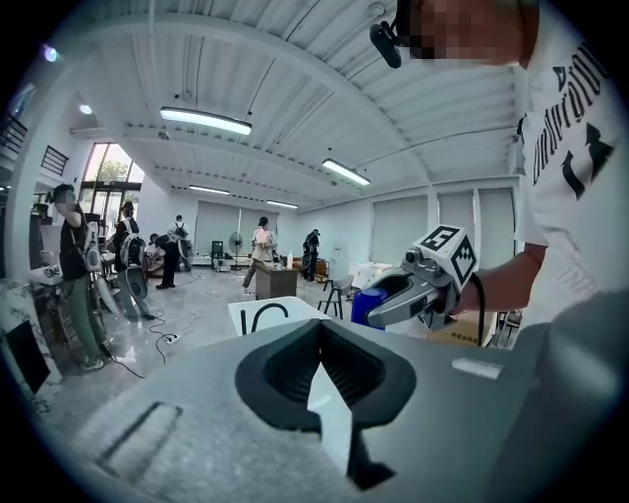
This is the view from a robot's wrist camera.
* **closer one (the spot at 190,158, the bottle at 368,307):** the bottle at 368,307
